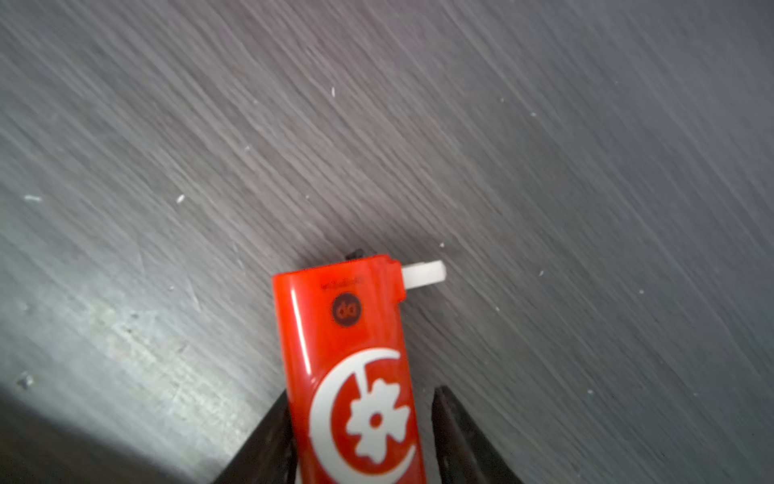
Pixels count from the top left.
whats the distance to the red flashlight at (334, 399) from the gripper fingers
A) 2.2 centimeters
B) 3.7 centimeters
B)

